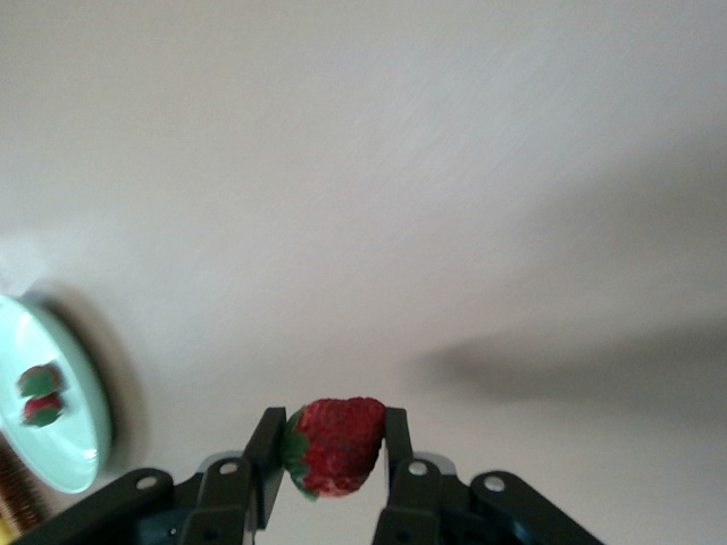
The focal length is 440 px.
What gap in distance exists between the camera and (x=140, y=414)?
37.5cm

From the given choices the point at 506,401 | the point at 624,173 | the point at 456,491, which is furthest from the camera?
the point at 506,401

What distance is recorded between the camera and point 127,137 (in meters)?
0.287

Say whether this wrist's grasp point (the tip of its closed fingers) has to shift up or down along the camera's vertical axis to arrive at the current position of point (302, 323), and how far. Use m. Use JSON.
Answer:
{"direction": "up", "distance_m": 0.031}

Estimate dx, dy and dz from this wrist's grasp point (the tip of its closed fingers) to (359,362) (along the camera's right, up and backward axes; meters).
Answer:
(0.007, 0.011, -0.079)

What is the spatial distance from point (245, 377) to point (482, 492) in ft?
0.710

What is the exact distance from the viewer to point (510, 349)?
0.653 feet

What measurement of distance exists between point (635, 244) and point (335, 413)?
0.418 feet

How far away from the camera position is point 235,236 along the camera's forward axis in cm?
26.3

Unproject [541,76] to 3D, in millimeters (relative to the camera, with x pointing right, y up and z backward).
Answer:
(66, 75, -165)

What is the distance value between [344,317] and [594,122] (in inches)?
5.81

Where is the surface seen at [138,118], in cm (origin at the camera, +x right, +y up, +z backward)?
(-14.5, 9.9, -27.8)

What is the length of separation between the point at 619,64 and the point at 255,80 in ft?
0.548

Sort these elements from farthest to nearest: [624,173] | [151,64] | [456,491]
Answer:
[151,64]
[624,173]
[456,491]

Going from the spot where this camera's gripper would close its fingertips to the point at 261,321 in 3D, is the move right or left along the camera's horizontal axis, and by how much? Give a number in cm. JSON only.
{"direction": "left", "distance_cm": 5.4}

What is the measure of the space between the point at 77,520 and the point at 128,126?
257 millimetres

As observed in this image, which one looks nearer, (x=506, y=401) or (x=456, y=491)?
(x=456, y=491)

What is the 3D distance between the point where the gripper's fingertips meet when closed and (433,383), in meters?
0.075

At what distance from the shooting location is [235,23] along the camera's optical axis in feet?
0.735

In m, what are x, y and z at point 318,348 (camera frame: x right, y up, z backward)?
(-0.028, -0.043, -0.255)

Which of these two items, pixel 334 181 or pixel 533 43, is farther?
pixel 334 181

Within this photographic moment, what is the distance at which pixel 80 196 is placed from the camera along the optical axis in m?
0.331

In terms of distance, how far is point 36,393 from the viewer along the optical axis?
16.21 inches

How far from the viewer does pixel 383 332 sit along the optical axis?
23.0 cm

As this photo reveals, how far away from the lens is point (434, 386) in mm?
224

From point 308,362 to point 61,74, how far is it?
10.43 inches

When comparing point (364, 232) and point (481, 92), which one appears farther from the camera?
point (364, 232)
